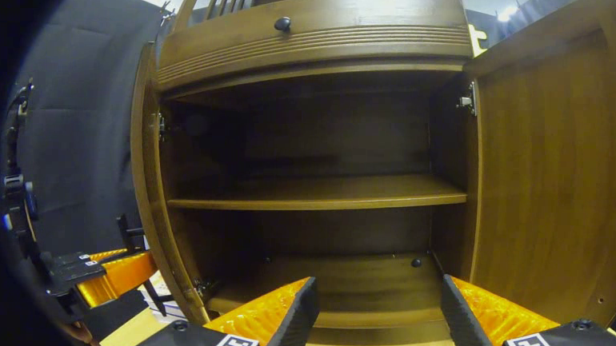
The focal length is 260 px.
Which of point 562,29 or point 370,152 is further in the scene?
point 370,152

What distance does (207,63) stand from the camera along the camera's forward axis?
1.264 ft

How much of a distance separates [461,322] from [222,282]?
0.630 m

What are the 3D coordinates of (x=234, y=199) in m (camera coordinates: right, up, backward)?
(-0.141, -0.054, -0.467)

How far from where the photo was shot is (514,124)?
0.642 ft

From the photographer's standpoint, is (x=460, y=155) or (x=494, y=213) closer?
(x=494, y=213)

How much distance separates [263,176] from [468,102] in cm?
59.0

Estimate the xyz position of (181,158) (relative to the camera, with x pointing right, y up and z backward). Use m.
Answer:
(-0.284, 0.034, -0.516)

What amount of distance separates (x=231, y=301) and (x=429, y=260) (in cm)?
54.0

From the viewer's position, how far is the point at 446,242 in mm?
475

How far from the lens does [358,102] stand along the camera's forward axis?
0.663 m

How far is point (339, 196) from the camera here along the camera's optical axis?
41.9 centimetres

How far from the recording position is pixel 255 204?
1.406ft

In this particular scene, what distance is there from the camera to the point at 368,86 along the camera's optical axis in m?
0.513

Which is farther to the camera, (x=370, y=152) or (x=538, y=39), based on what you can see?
(x=370, y=152)

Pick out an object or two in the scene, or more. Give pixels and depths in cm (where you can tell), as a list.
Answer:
- inner shelf (318, 193)
- shoe cabinet (314, 40): 33.3 cm

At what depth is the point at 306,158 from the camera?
28.32 inches

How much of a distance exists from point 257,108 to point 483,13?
1299mm
